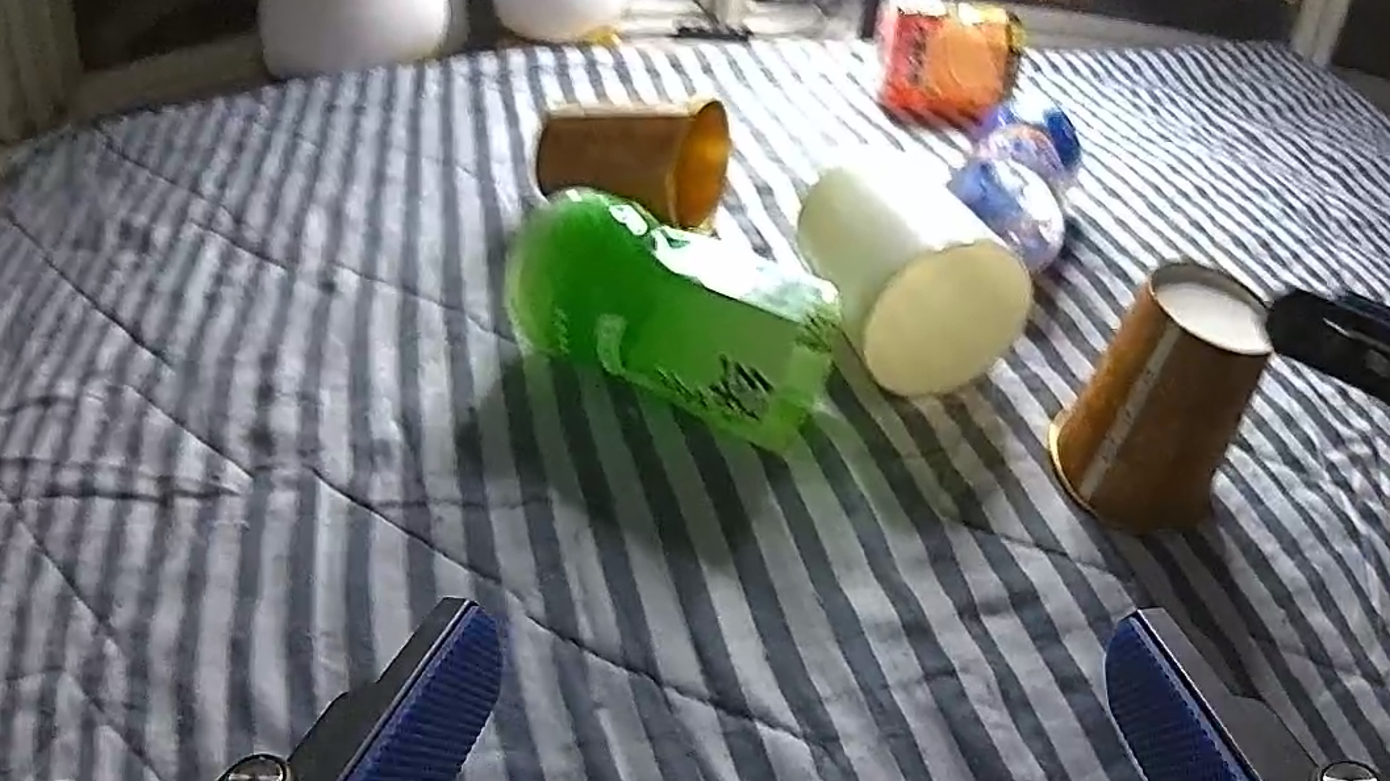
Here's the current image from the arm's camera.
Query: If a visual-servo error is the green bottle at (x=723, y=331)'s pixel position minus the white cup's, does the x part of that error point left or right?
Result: left
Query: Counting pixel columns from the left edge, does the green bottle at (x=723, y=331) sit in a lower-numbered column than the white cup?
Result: yes
